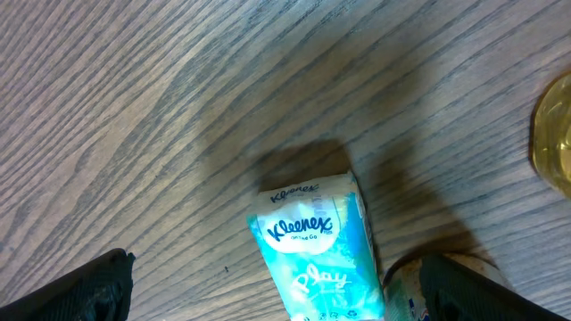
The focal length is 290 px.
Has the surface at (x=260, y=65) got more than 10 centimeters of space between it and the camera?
Yes.
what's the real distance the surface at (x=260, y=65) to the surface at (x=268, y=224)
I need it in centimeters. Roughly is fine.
7 centimeters.
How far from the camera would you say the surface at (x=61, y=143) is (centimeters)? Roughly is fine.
17 centimeters.
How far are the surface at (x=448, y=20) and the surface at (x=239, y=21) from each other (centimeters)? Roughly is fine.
9 centimeters.
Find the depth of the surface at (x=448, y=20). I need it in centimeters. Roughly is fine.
11 centimeters.
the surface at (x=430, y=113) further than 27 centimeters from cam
No.
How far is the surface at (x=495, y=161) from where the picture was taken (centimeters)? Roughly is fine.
13 centimeters.
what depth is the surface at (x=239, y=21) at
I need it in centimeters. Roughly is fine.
13 centimeters.
